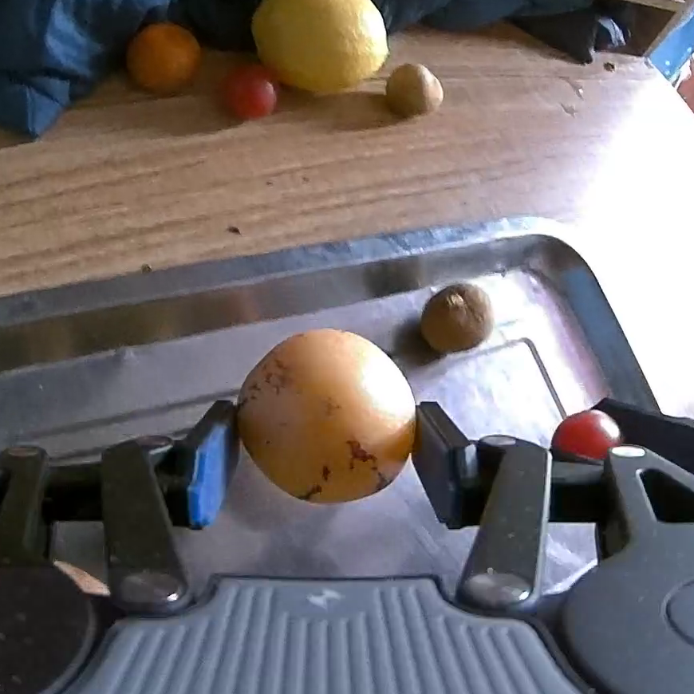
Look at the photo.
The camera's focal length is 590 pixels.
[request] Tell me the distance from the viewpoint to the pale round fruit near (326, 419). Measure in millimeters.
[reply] Around 129 millimeters.
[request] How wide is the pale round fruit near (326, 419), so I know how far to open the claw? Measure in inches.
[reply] 1.7 inches
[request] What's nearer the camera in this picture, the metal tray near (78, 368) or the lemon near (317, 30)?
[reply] Looks like the metal tray.
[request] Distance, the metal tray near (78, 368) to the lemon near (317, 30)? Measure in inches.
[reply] Approximately 6.7 inches.
